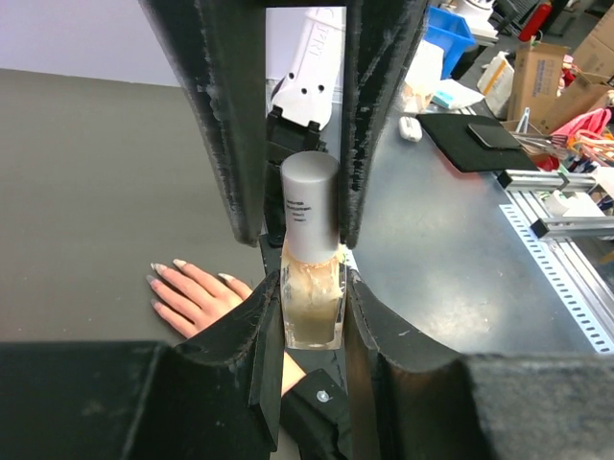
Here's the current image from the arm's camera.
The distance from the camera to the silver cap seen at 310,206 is 0.095 meters.
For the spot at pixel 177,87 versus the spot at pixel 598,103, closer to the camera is the spot at pixel 177,87.
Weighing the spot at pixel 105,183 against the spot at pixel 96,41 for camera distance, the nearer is the spot at pixel 105,183.
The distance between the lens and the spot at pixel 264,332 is 0.087 meters.
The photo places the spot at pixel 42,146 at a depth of 0.508 meters.
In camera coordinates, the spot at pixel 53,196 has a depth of 0.464 meters.
